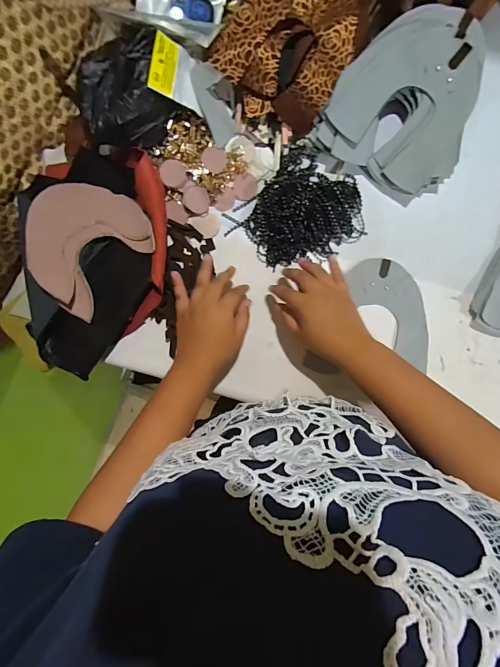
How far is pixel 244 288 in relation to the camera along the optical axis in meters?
0.420

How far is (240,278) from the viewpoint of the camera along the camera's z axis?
474mm

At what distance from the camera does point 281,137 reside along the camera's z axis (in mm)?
464

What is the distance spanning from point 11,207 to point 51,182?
0.070 metres

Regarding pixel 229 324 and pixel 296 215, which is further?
pixel 296 215

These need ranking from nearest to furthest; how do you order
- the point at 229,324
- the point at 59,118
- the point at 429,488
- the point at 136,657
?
1. the point at 136,657
2. the point at 429,488
3. the point at 229,324
4. the point at 59,118

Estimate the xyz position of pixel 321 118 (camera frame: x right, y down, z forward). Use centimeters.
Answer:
(9.3, -27.9, 44.1)

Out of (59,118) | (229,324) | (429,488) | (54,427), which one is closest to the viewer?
(429,488)

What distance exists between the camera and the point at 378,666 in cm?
12.6

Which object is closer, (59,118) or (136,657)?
(136,657)

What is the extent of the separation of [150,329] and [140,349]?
30 mm

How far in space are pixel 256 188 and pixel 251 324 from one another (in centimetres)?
19.4

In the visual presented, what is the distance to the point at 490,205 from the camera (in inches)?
17.96

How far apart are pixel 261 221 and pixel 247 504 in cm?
37.1

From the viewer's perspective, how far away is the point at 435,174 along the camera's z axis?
44.2 centimetres

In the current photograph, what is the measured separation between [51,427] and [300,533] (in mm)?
860

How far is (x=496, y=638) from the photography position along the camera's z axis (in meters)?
0.126

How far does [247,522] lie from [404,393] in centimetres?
22.7

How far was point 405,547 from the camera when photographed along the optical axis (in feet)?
0.511

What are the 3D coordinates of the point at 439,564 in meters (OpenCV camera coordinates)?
(0.083, 0.101, 0.148)

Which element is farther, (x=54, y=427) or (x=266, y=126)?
(x=54, y=427)

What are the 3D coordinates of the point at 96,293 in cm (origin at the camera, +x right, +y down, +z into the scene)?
(-20.3, -5.3, 45.1)

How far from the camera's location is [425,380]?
0.345m
